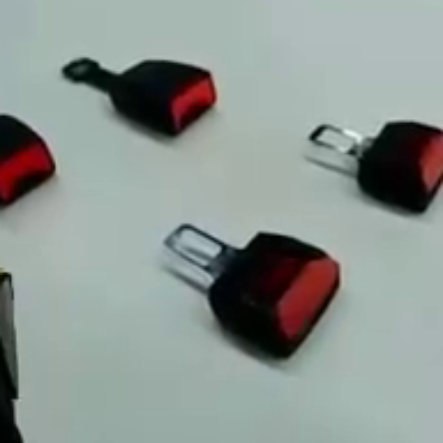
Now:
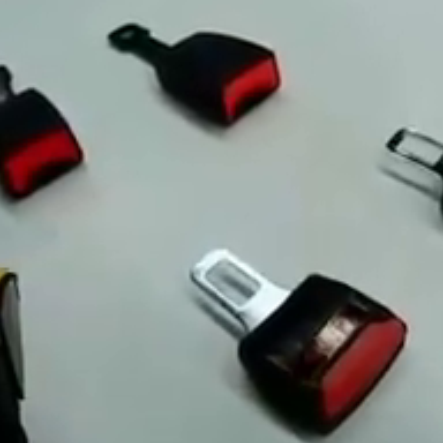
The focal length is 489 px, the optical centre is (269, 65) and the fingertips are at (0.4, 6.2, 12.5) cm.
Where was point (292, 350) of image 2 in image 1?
[252, 286]
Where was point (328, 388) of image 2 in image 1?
[284, 314]
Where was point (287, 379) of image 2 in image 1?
[251, 309]
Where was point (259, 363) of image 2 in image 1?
[226, 301]
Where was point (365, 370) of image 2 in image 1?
[312, 300]
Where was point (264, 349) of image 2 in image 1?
[229, 289]
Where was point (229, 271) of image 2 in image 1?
[193, 238]
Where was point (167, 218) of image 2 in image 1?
[133, 210]
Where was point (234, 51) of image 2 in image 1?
[176, 73]
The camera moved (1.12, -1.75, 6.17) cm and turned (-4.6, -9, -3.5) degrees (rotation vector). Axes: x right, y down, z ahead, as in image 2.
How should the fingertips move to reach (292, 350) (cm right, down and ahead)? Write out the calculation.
Same point in image 1: (252, 286)
Lens distortion: too large to triangulate
Depth ≈ 15.5 cm
Right of the camera ≈ 0.8 cm
Down from the camera ≈ 10.3 cm
Offset = (right, down, depth) - fingertips = (0.8, 10.3, 15.5) - (0.4, 6.2, 12.5) = (0.4, 4.1, 3.0) cm
Would closing now pinch that exact spot? no
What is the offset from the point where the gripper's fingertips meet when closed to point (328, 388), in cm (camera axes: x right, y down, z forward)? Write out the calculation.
Same point in image 1: (284, 314)
Lens distortion: too large to triangulate
Depth ≈ 14.2 cm
Right of the camera ≈ 2.0 cm
Down from the camera ≈ 11.2 cm
Offset = (right, down, depth) - fingertips = (2.0, 11.2, 14.2) - (0.4, 6.2, 12.5) = (1.6, 5.0, 1.7) cm
Would closing now pinch that exact spot? no
